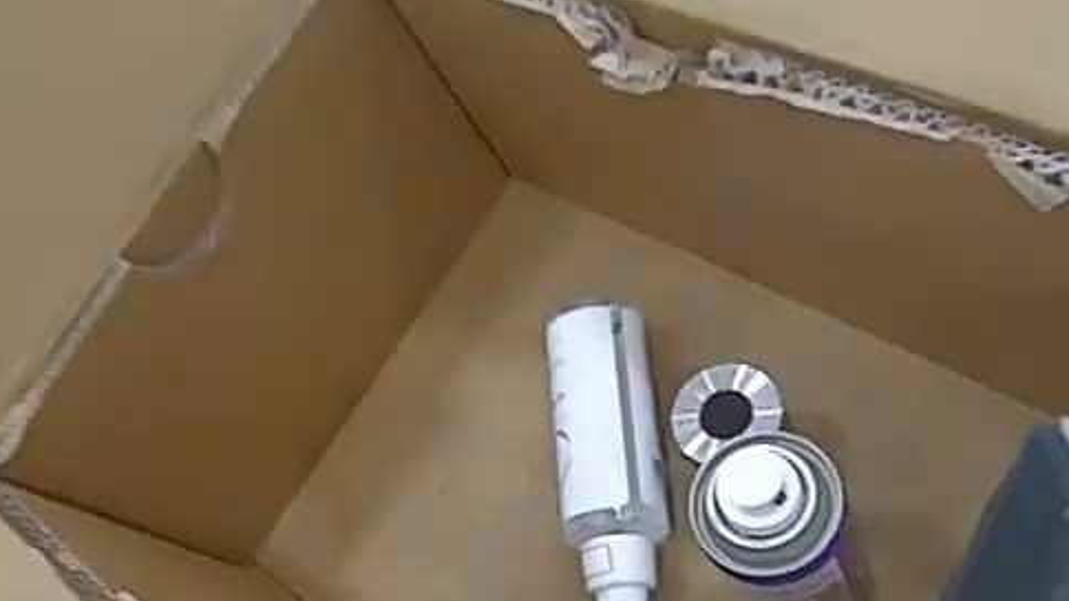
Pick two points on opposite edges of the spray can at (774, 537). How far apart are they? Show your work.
Real size: about 4.0 cm
Edges: (703, 550), (845, 526)
Size in the image = sqrt((845 - 703)^2 + (550 - 526)^2) = 144 px
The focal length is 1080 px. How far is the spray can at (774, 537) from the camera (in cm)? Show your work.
Distance from the camera = focal length * real size / size in the image = 1080 * 4.0 / 144 = 30.0 cm
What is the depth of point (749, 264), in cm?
41.9
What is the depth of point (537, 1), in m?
0.330
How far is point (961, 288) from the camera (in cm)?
32.7
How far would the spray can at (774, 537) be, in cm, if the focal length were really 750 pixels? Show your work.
Distance from the camera = focal length * real size / size in the image = 750 * 4.0 / 144 = 20.8 cm
